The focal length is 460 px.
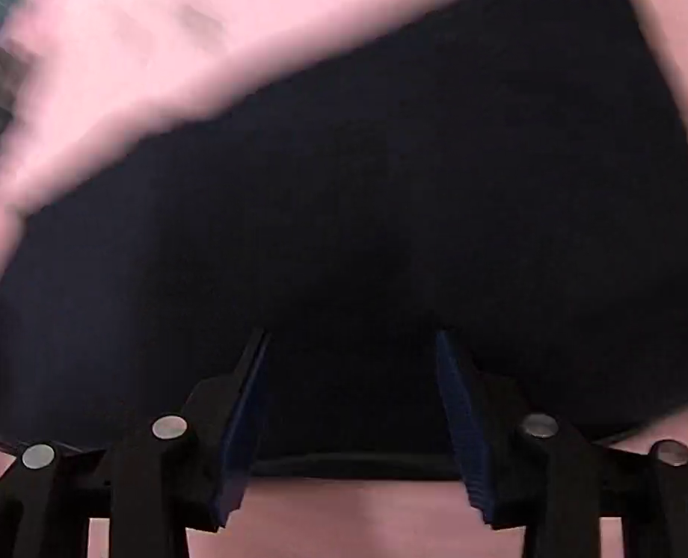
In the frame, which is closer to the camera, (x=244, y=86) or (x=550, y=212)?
(x=550, y=212)

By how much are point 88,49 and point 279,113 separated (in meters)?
0.415

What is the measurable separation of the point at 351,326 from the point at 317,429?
0.045 m

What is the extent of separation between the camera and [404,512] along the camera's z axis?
0.152 m

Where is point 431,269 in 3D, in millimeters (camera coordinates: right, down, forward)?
(31, -3, 164)

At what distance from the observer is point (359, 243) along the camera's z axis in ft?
0.592

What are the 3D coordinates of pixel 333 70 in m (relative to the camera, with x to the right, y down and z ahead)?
(-0.006, -0.102, 0.210)

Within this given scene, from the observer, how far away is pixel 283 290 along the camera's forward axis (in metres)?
0.197

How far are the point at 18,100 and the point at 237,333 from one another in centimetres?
55.8

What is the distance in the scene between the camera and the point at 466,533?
13.8 centimetres

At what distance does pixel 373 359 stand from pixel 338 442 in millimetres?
36

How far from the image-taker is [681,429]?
0.355 feet

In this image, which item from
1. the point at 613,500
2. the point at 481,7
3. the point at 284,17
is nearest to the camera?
the point at 613,500

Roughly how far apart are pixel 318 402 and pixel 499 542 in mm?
88

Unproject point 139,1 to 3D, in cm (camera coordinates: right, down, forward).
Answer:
(-22.0, -28.4, 38.4)

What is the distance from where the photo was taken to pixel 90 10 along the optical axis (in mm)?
481

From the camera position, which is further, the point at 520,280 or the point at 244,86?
the point at 244,86

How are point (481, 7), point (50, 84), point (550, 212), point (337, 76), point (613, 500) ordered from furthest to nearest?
1. point (50, 84)
2. point (337, 76)
3. point (481, 7)
4. point (550, 212)
5. point (613, 500)

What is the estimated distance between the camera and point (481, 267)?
0.154 m

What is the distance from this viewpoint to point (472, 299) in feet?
0.505

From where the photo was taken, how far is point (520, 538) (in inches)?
4.98

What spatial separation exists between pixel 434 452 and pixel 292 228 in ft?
0.362
